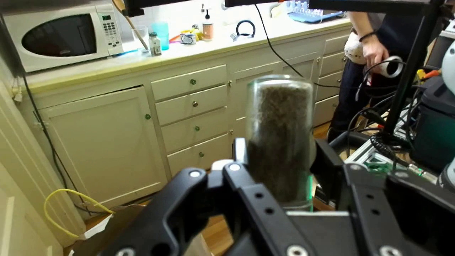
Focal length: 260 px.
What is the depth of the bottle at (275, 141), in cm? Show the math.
Physical span ≈ 4.3 cm
Edge pixels: (245, 141), (314, 141)
Span in pixels = 314 - 245 = 69 px
Depth = focal length * physical span / span in pixels = 260 * 4.3 / 69 = 16.2 cm
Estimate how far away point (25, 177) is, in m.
1.183
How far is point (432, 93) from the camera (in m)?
0.573
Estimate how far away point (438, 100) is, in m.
0.547
